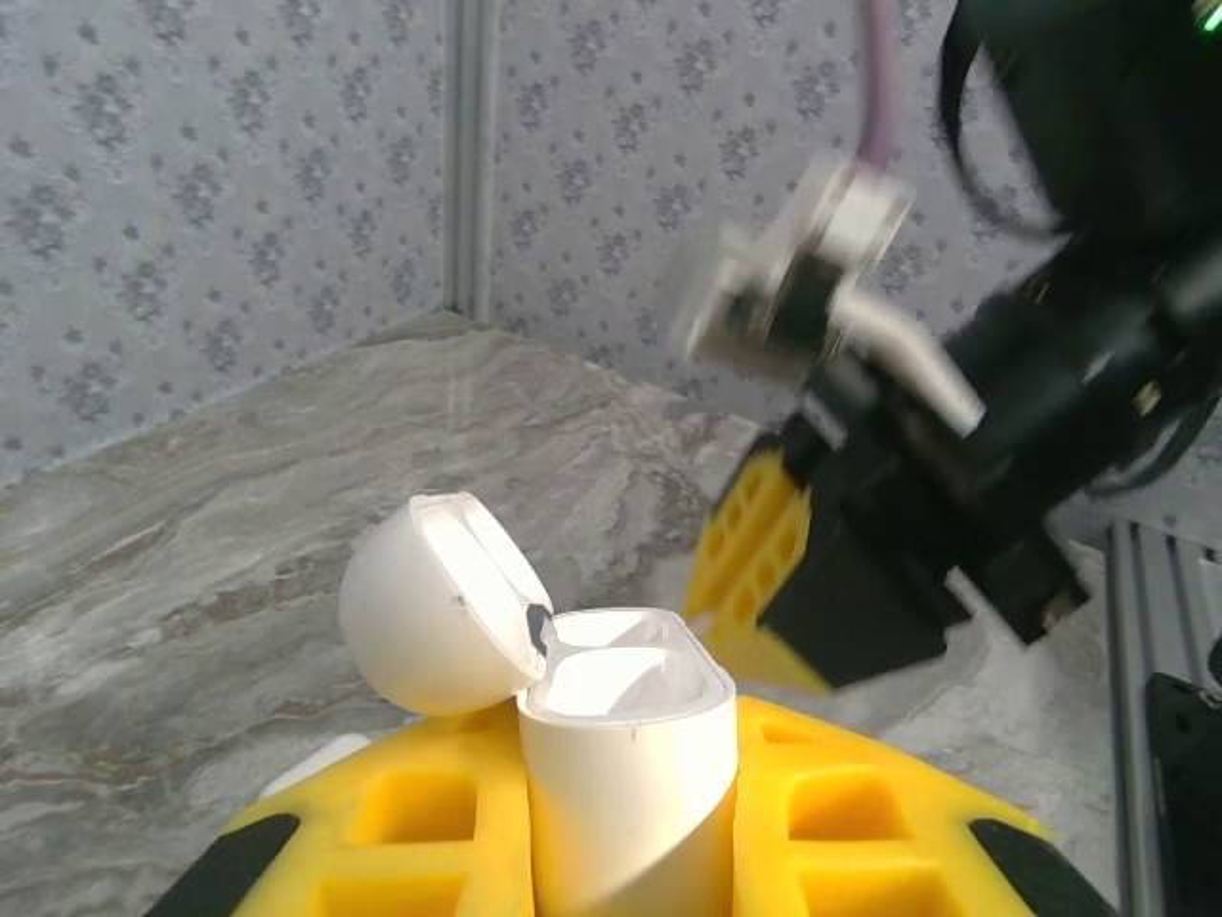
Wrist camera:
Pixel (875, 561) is 9.0 inches above the work surface.
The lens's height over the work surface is 13.7 inches.
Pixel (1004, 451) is 10.2 inches above the work surface.
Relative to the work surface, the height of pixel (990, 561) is 9.4 inches.
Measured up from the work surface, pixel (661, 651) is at 11.5 inches.
